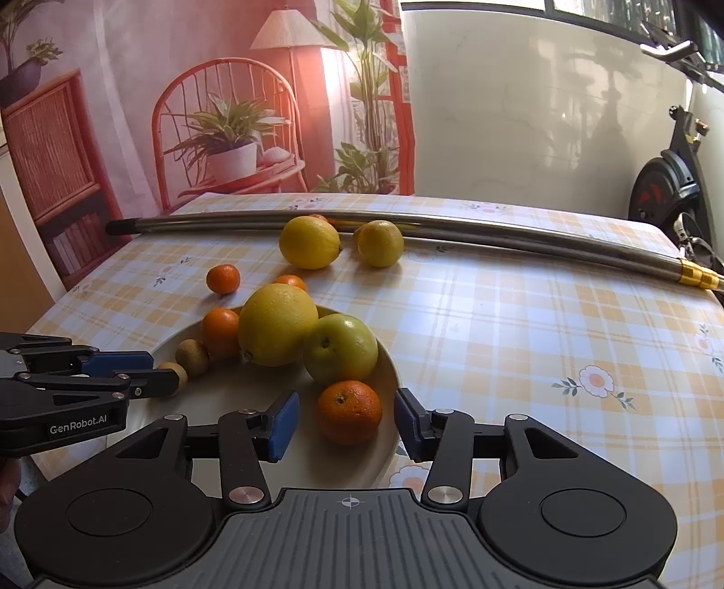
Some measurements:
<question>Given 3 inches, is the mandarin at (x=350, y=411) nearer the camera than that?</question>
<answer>Nope</answer>
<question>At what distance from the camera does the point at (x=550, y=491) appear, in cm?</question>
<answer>About 5.2 centimetres</answer>
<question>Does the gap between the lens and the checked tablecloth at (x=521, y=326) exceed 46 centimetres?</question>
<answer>Nope</answer>
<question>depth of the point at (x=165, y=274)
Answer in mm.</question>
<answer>About 392 millimetres</answer>
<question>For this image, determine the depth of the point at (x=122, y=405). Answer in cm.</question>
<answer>About 14.0 centimetres</answer>
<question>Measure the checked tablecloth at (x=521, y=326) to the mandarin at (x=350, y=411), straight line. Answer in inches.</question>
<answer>About 6.4 inches</answer>
